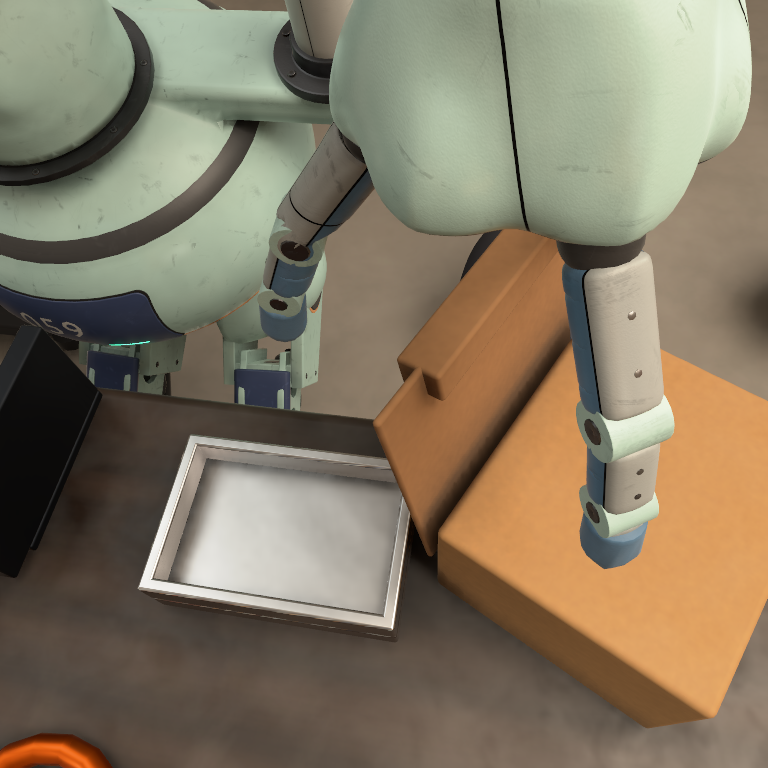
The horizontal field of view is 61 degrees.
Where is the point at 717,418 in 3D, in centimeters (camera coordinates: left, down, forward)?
(-17.3, 1.8, 33.9)

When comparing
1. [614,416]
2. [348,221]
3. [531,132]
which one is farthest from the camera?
[348,221]

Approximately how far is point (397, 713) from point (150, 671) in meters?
0.149

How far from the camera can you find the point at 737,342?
1.327 metres

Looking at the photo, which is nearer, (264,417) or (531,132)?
(531,132)

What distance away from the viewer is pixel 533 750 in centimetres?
35.6

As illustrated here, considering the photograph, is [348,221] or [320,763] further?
[348,221]

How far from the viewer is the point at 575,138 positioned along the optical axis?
0.121 meters

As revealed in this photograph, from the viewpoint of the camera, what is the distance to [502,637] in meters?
0.386

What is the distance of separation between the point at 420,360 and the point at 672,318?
1.255m

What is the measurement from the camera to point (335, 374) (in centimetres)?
135.5

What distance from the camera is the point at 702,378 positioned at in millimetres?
351

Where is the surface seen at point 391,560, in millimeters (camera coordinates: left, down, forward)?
(-4, 101, 372)

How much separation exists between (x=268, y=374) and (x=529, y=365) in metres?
0.430

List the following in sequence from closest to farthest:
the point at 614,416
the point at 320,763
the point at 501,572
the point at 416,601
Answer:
the point at 614,416 → the point at 501,572 → the point at 320,763 → the point at 416,601

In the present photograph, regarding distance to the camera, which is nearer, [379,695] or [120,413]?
[379,695]

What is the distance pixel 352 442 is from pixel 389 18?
0.353m

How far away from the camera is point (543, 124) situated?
0.120 meters

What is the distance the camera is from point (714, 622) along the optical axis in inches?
11.42

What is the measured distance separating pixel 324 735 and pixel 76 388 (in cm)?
28.0

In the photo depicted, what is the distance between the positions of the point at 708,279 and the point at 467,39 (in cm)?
147.4

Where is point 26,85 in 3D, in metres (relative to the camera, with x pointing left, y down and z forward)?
(0.218, -0.182, 0.399)

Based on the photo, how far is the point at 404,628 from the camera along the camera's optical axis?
0.393 meters
